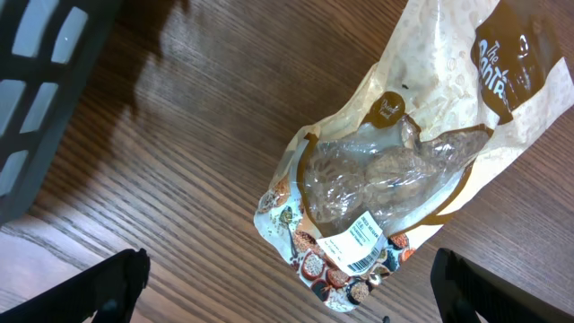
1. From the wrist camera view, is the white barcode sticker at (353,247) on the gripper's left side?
no
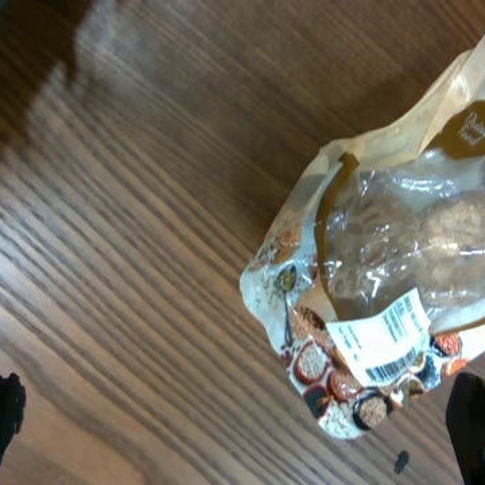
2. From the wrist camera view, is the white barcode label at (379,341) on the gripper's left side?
no
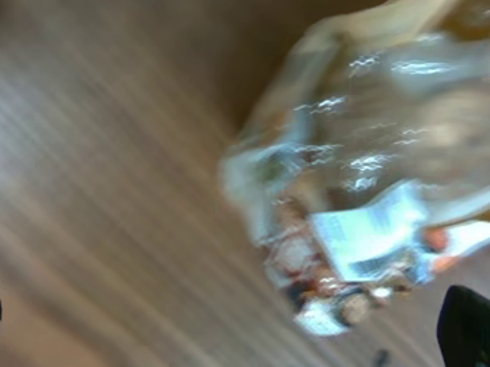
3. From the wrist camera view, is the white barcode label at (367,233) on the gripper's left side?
no
